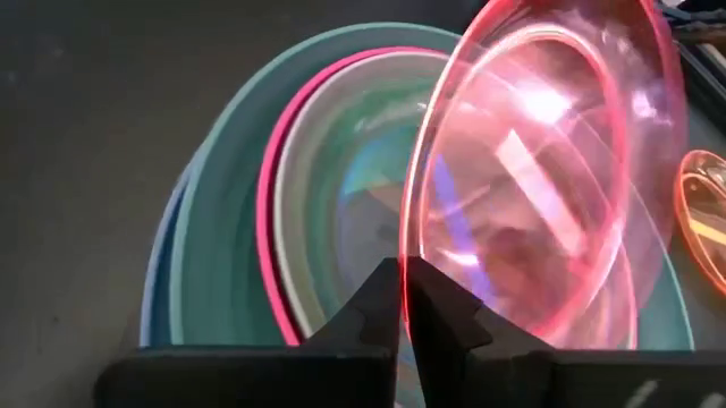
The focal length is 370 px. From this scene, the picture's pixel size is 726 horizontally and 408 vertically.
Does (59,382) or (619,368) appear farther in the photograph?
(59,382)

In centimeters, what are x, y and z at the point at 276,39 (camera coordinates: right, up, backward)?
(-4.9, 9.1, -19.7)

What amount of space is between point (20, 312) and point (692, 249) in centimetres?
41.2

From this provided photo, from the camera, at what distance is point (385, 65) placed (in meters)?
0.16

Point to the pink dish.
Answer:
(545, 170)

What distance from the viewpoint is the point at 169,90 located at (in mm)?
160

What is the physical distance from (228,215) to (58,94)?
8.1cm

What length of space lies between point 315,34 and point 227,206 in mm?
124

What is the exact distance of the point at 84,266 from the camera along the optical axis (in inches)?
4.79

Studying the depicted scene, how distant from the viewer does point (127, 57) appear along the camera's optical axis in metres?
0.16

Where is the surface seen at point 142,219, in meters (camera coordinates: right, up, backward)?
(-0.083, -0.005, -0.135)

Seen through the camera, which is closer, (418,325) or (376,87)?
(418,325)

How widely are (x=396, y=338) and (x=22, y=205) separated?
0.14 m

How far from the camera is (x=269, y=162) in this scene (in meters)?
0.14

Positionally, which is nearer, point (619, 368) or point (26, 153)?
point (619, 368)

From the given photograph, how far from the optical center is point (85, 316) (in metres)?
0.12

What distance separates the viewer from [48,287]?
11.6 cm

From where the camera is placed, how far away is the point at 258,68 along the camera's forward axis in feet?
0.60
